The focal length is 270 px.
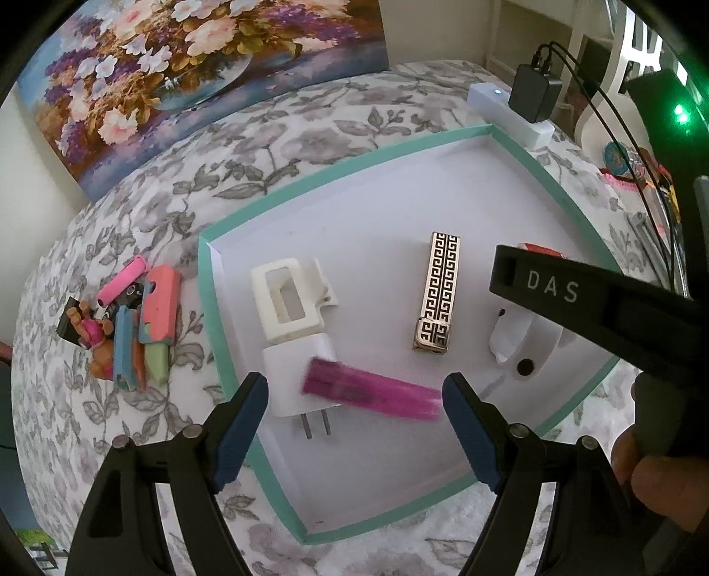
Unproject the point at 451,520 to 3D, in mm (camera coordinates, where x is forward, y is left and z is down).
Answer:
(125, -63, 139)

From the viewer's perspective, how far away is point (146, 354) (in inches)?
6.94

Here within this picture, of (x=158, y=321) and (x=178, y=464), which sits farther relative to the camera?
(x=158, y=321)

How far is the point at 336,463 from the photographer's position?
148 mm

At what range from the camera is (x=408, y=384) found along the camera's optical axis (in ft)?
0.482

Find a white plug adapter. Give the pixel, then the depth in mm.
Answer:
(293, 381), 141 mm

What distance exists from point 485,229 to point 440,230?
1.47 inches

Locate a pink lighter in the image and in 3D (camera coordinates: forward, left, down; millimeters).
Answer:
(369, 391), at (139, -9, 46)

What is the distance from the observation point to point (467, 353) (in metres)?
0.161

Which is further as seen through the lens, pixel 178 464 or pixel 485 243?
pixel 485 243

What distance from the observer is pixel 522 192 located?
0.199 meters

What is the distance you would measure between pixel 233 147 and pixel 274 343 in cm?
26.7

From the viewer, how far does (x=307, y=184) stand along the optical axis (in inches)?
7.70

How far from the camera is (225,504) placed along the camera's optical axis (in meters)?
0.143

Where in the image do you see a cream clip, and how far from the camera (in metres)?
[286,303], 0.161 metres

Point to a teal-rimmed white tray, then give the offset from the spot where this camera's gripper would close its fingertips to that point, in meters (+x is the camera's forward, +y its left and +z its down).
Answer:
(212, 305), offset (0.041, 0.098, -0.034)

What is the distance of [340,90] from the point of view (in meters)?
0.292

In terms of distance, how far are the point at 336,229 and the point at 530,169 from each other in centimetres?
18.8

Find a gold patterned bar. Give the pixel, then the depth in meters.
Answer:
(438, 293), 0.160 meters

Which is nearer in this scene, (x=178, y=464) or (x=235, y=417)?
(x=178, y=464)

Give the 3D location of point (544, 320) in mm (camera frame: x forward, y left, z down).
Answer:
(116, -100, 8)

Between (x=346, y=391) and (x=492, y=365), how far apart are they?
0.312ft
